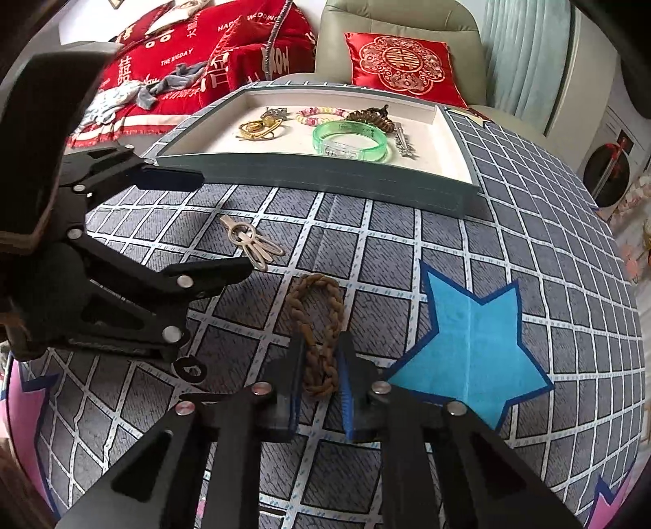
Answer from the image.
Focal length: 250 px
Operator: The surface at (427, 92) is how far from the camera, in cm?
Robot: 60.1 centimetres
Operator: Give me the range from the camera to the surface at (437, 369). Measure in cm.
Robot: 11.9 centimetres
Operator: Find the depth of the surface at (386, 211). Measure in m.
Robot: 0.182 metres
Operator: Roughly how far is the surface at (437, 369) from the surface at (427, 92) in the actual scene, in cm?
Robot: 86.9 centimetres
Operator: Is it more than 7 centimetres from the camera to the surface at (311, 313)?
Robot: yes
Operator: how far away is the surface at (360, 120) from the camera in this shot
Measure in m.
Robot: 0.239 metres
